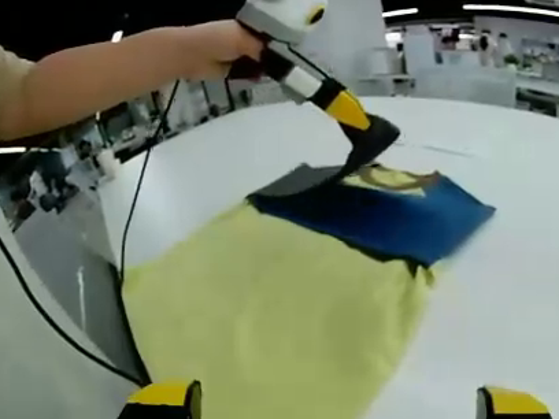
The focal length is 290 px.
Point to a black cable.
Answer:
(18, 271)

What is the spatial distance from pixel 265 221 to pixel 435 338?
0.28m

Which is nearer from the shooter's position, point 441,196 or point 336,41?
point 441,196

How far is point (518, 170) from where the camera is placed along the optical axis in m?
0.35

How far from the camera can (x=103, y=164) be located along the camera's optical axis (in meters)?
1.35

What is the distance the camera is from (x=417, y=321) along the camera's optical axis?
19.2 cm

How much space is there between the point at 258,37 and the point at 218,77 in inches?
2.42

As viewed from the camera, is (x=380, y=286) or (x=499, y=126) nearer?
(x=380, y=286)

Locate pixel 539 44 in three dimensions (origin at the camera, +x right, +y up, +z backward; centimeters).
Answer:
(422.9, 322.2, -292.8)

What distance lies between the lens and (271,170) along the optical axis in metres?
0.60

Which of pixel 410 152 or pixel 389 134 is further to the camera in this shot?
pixel 410 152

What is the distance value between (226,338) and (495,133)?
0.67 metres

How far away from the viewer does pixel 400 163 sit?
1.551 feet

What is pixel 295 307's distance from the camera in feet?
0.80

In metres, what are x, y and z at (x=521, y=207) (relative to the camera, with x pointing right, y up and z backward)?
(0.296, 0.014, -0.270)

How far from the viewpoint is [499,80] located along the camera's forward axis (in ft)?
2.64

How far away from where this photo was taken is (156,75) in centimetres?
25.0

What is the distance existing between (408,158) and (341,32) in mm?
2928
